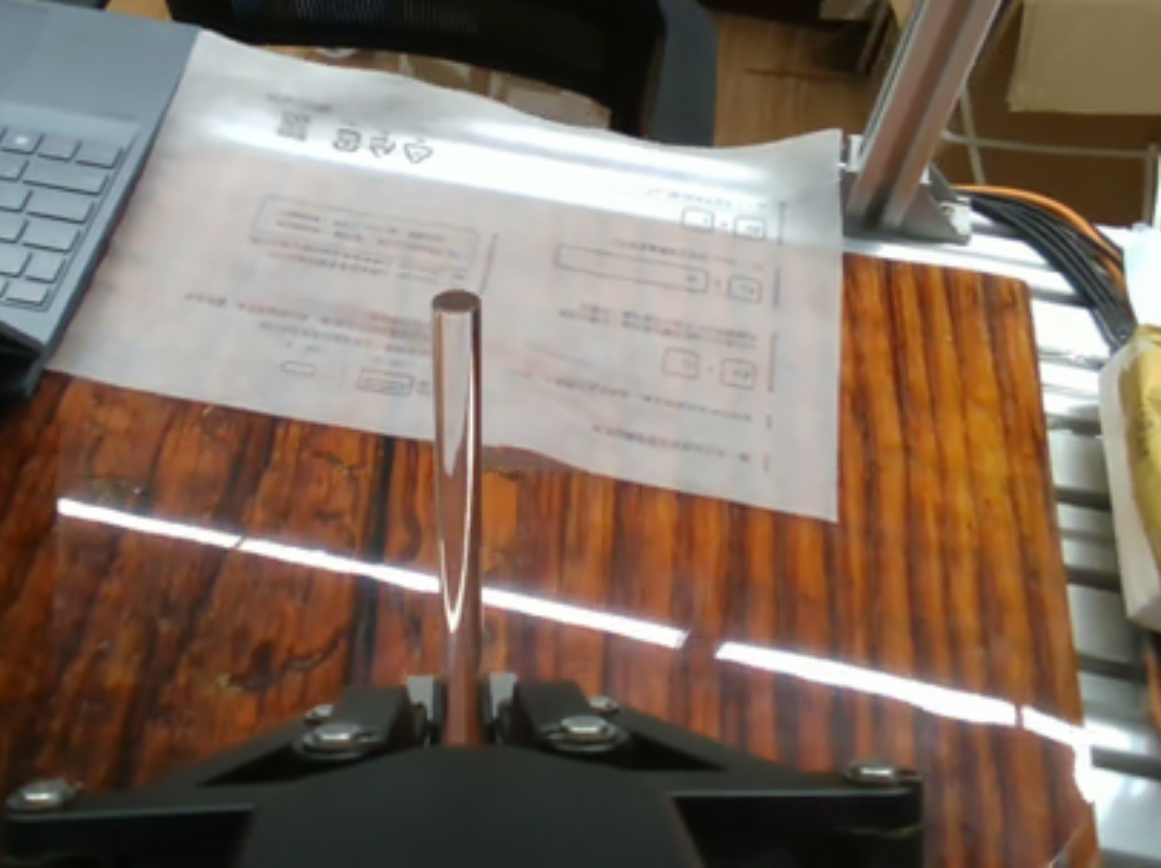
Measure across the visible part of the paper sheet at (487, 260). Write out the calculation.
Real size ≈ 34.4 cm
Edges: (134, 194), (839, 327)
Size in pixels = √((839 − 134)² + (327 − 194)²) = 717 px
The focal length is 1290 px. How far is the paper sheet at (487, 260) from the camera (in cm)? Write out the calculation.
Distance from the camera = focal length × real size / size in pixels = 1290 × 34.4 / 717 = 61.9 cm
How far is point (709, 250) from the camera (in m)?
0.633
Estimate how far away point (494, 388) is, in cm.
57.1
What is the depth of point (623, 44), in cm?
123.6
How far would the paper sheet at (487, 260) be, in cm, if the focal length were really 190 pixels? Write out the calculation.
Distance from the camera = focal length × real size / size in pixels = 190 × 34.4 / 717 = 9.1 cm
